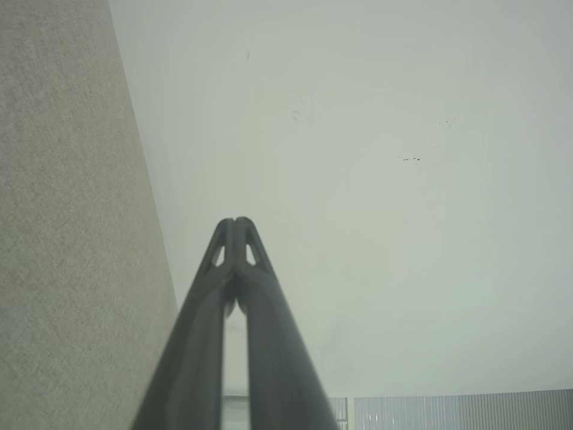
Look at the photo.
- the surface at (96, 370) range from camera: 24.3cm
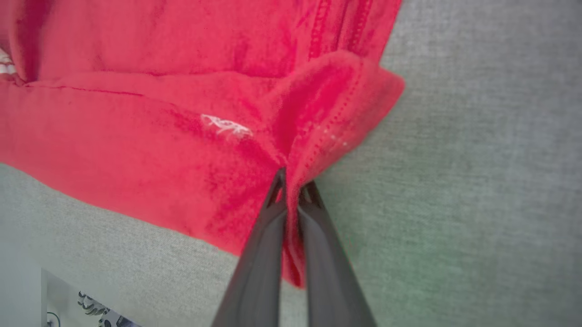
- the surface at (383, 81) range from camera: 8.3cm
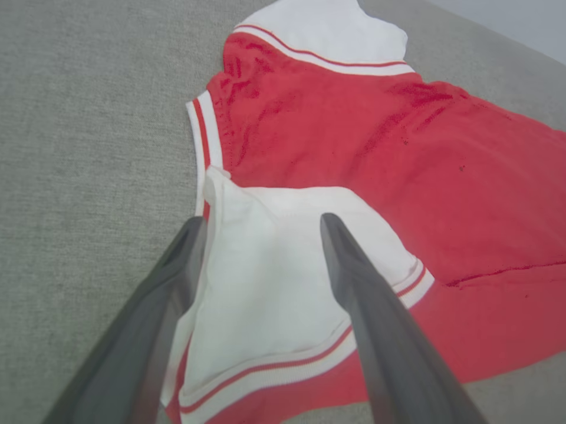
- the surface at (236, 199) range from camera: 15.6cm
